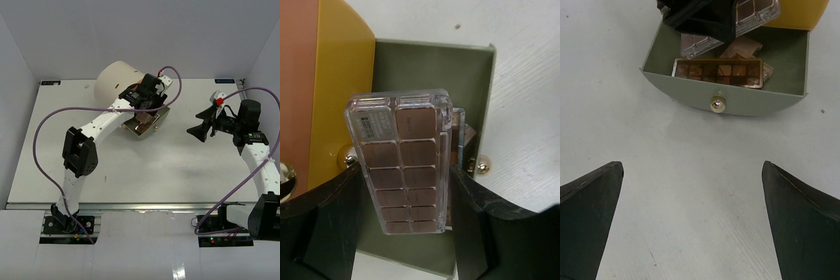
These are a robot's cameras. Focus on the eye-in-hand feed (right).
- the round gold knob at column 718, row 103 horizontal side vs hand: Right.
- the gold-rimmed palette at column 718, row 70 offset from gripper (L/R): Right by 2.6 centimetres.
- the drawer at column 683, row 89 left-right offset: Left by 2.2 centimetres.
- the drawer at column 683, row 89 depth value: 36.5 centimetres.
